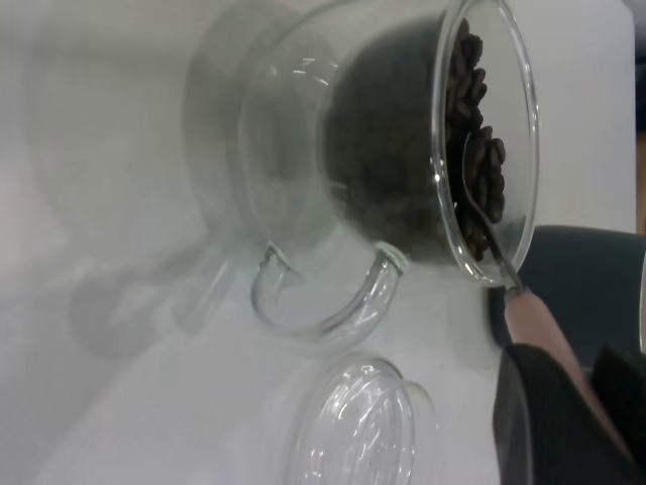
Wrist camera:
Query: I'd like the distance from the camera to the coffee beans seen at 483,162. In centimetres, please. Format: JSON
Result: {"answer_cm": 20.3}
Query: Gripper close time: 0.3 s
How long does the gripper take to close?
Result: The gripper takes 0.3 s to close.
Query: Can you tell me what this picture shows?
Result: A clear glass cup with a handle holds dark brown coffee beans, with a pink-handled spoon in it and a clear round glass piece beside it on a white surface.
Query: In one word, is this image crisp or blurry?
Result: Blurry
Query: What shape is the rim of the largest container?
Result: Round
